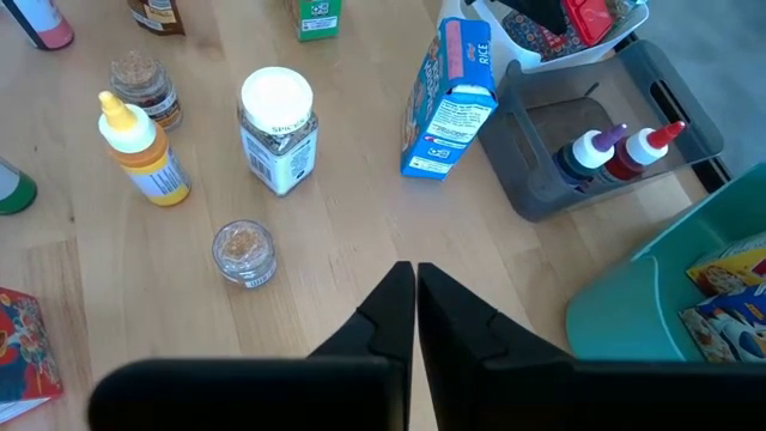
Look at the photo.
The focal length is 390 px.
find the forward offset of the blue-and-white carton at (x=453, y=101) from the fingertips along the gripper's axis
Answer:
0.178 m
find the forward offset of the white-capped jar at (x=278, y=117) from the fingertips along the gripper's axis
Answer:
0.152 m
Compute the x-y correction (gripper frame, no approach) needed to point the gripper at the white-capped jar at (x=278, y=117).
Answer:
left: 0.075 m; up: 0.026 m
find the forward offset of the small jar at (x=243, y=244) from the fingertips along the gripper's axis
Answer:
0.138 m
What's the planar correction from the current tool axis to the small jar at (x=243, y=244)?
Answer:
left: 0.102 m; down: 0.055 m
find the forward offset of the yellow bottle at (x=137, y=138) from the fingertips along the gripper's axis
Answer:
0.139 m
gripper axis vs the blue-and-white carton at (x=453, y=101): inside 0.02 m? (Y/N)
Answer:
N
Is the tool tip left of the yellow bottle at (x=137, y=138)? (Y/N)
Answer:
N
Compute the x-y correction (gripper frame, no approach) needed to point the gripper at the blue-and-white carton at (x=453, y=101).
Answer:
right: 0.038 m; up: 0.034 m
